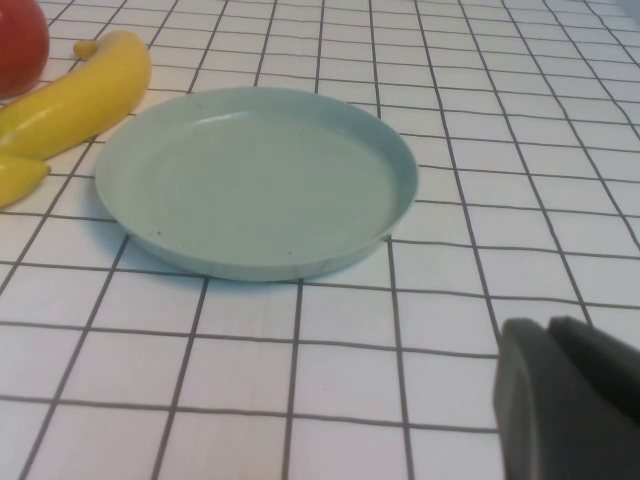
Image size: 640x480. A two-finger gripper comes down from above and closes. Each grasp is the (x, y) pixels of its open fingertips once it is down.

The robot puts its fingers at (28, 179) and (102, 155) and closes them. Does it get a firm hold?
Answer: No

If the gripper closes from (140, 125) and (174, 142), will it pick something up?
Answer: Yes

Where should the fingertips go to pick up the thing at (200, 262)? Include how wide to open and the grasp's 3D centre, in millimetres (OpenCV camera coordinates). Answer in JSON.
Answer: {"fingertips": [[79, 246], [157, 216]], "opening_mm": 45, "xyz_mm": [-108, -12, 334]}

